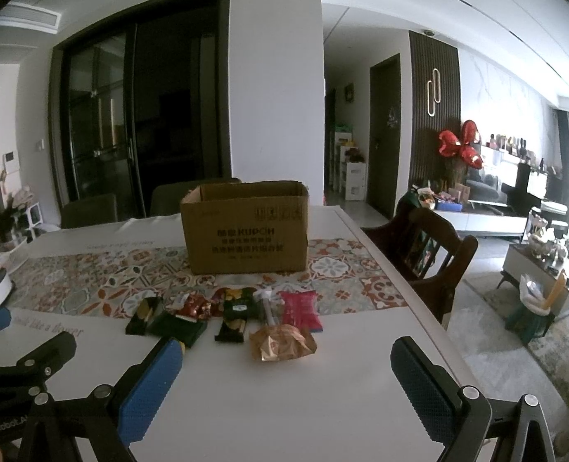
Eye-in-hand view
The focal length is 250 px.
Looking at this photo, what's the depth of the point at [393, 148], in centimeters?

279.0 cm.

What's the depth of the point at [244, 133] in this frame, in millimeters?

1505 mm.

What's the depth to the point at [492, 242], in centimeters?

243.3 cm.

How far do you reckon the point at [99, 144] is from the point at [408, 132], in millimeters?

2864 mm.

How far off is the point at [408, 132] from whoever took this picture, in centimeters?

234.6 cm.

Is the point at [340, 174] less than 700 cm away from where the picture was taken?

Yes.

